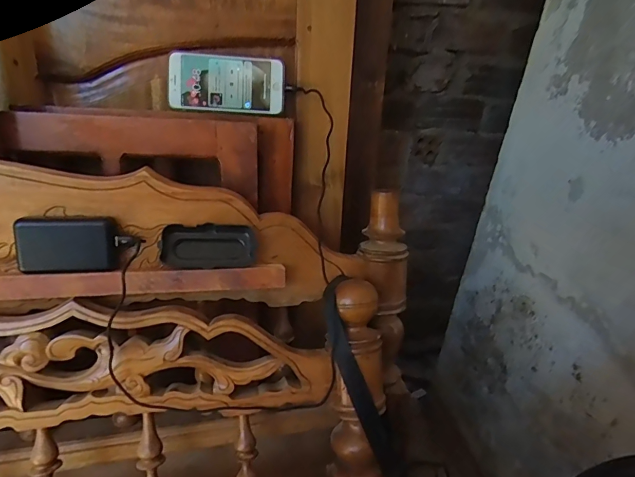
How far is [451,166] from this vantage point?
3.655 ft

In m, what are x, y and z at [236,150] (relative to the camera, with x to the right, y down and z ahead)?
(-0.106, -0.115, 0.520)

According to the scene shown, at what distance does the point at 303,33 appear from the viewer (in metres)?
0.550

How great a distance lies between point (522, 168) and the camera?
0.665 m

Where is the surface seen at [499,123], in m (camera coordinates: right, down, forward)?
(0.449, -0.285, 0.980)

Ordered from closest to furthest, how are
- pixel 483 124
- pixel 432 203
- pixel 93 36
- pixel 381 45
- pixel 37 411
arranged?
pixel 37 411 → pixel 93 36 → pixel 381 45 → pixel 483 124 → pixel 432 203

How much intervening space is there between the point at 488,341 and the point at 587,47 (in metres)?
0.509

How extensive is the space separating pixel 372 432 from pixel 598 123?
0.500 m

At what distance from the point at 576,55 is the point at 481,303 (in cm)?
44.5

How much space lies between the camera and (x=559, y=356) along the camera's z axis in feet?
1.956

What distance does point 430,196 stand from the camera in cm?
113.7

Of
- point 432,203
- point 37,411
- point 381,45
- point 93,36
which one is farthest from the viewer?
point 432,203

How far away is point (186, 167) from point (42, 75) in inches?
8.54

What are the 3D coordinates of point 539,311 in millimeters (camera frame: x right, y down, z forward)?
(353, 116, 631)

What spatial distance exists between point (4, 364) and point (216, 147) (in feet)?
1.102

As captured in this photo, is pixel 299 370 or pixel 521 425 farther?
pixel 521 425

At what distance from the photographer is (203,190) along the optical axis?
0.486 meters

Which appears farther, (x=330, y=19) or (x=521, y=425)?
(x=521, y=425)

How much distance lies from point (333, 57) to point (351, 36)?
38 millimetres

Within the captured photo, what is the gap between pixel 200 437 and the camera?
55.7 cm

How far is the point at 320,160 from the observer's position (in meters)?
0.599

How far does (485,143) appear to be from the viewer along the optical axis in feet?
3.561

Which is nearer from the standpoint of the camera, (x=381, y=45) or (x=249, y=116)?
(x=249, y=116)
